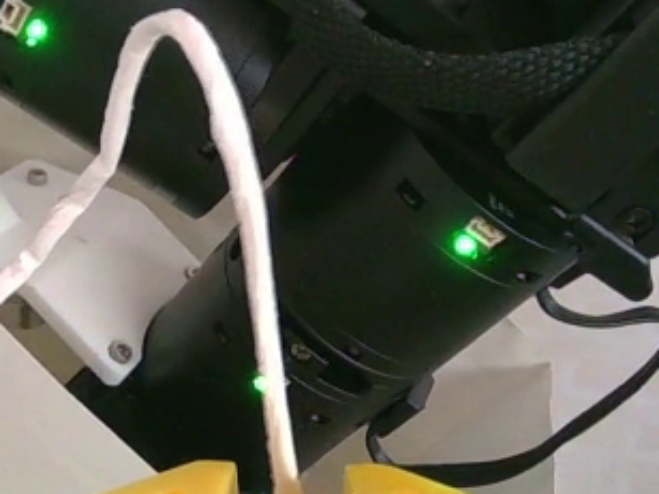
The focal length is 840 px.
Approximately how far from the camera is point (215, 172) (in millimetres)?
148

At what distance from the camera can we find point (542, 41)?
0.15m

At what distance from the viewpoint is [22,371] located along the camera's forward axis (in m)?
0.14

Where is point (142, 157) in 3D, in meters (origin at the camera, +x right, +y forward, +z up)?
(-0.033, 0.148, 0.016)

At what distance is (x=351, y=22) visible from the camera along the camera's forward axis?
131mm

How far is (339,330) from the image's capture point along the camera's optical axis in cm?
16.3

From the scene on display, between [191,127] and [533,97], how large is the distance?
0.188 feet

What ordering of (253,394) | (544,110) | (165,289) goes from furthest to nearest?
(165,289) > (253,394) > (544,110)

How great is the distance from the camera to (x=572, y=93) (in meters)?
0.12

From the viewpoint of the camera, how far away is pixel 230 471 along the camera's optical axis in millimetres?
86

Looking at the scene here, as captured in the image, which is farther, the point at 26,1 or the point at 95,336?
the point at 95,336

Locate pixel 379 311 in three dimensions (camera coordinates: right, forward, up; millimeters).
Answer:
(9, 159, -12)

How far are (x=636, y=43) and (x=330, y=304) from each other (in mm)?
74

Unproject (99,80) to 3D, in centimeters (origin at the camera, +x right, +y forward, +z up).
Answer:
(-3.9, 14.0, 2.8)

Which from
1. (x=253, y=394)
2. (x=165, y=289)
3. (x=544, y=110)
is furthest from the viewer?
(x=165, y=289)

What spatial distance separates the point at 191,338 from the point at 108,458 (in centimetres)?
3.9

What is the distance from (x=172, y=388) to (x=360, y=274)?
5.4 cm

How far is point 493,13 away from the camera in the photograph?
144 mm

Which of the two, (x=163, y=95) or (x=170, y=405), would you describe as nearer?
(x=163, y=95)

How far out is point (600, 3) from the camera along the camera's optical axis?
0.12 metres

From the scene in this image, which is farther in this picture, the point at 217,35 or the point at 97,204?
the point at 97,204

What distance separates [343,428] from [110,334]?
2.25 inches

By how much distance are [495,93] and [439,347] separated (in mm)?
57
